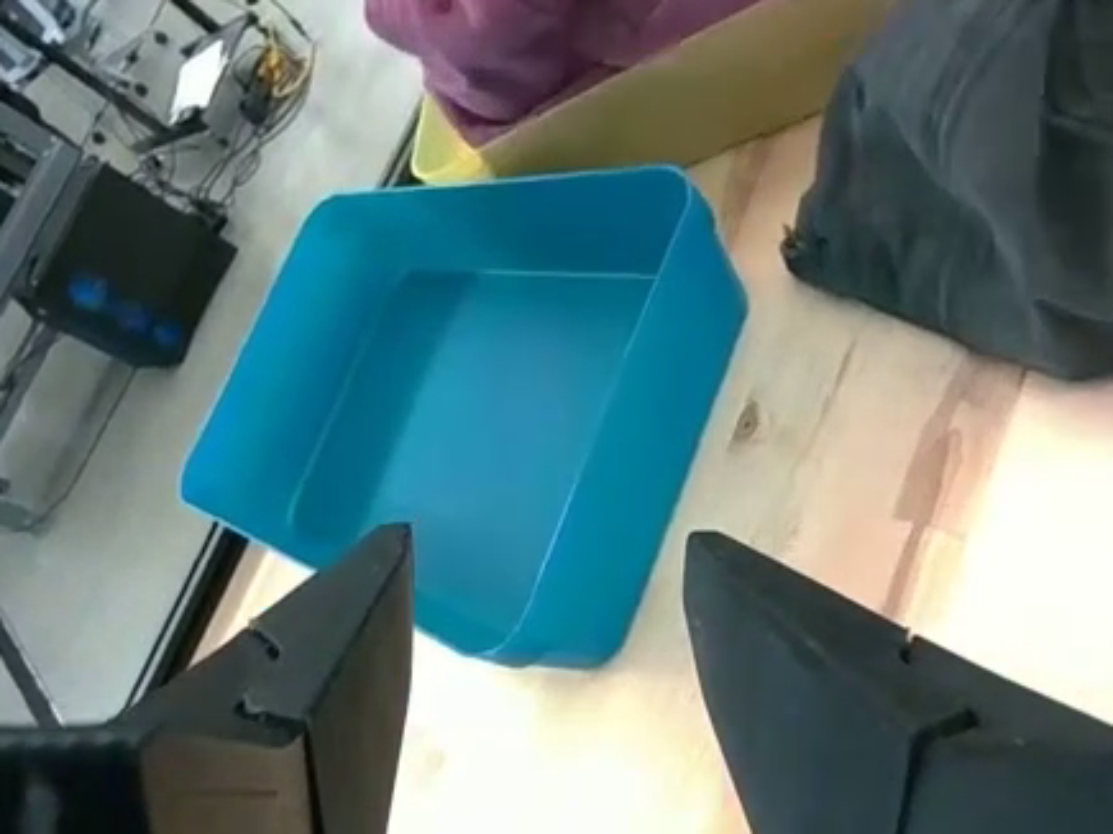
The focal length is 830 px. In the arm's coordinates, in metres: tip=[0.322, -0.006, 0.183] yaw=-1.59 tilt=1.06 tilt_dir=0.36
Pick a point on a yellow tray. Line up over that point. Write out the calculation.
Yellow tray: at (681, 80)
Spot straight below the gripper: (876, 780)
Gap right in the picture ~ 0.005 m (measured parallel to the ground, though from here the point appears left of the landing spot)
Gap up in the picture ~ 0.247 m
Picture right, in the arm's axes = (cos(yaw), sin(yaw)) = (cos(-1.59), sin(-1.59)) = (-0.019, -1.000)
Picture up, in the arm's axes = (-sin(yaw), cos(yaw)) = (1.000, -0.019)
Move = gap right * picture right + gap up * picture up = 0.005 * (-0.019, -1.000) + 0.247 * (1.000, -0.019) = (0.247, -0.010) m
Goal = tip + move = (0.322, -0.006) + (0.247, -0.010) = (0.569, -0.016) m
Distance to move = sqrt(0.247**2 + (-0.010)**2) = 0.247 m
Lined up already (within 0.02 m)? 0.247 >= 0.02, so no
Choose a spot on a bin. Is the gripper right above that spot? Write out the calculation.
Bin: at (630, 541)
Spot straight below the gripper: (876, 780)
Gap right in the picture ~ -0.056 m
Gap up in the picture ~ 0.081 m
Picture right, in the arm's axes = (cos(yaw), sin(yaw)) = (cos(-1.59), sin(-1.59)) = (-0.019, -1.000)
Picture up, in the arm's axes = (-sin(yaw), cos(yaw)) = (1.000, -0.019)
Move = gap right * picture right + gap up * picture up = -0.056 * (-0.019, -1.000) + 0.081 * (1.000, -0.019) = (0.082, 0.054) m
Goal = tip + move = (0.322, -0.006) + (0.082, 0.054) = (0.404, 0.048) m
Distance to move = sqrt(0.082**2 + 0.054**2) = 0.098 m
Lined up (within 0.02 m)? 0.098 >= 0.02, so no
